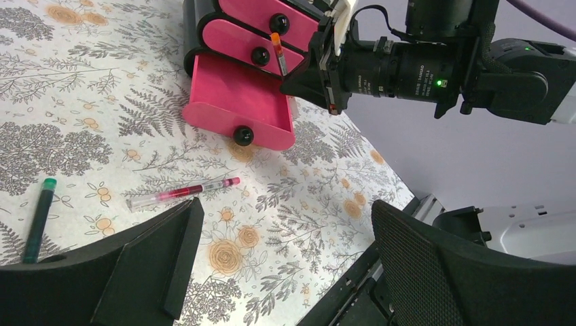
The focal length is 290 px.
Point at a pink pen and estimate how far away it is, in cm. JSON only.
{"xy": [151, 200], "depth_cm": 31.3}
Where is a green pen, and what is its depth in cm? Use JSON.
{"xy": [49, 186], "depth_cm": 26.8}
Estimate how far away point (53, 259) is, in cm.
7.3
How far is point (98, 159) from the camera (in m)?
0.317
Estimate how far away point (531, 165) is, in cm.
59.7
